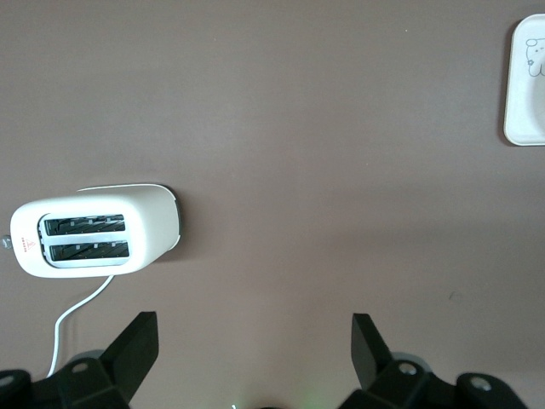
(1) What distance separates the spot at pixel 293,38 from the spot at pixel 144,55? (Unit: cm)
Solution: 27.8 cm
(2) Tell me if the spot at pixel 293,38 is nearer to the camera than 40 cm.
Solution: no
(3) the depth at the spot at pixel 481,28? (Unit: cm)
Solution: 57.7 cm
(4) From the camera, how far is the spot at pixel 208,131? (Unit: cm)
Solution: 62.9 cm
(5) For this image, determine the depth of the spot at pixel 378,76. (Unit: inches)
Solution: 23.6 in
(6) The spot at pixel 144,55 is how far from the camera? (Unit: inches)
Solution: 24.1 in
